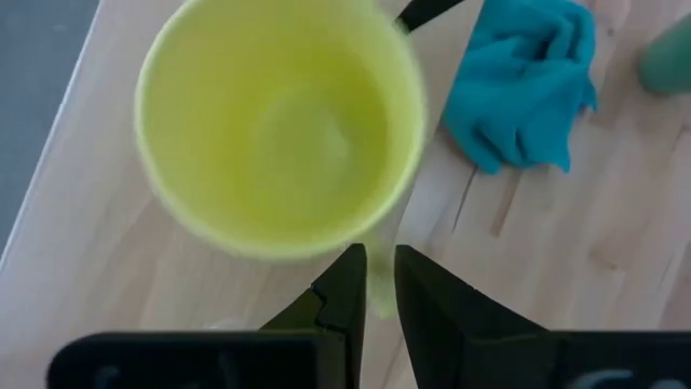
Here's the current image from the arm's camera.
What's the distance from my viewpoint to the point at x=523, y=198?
~13.4 inches
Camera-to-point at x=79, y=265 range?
~7.6 inches
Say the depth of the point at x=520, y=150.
~12.7 inches
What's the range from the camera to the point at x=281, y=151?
~6.6 inches
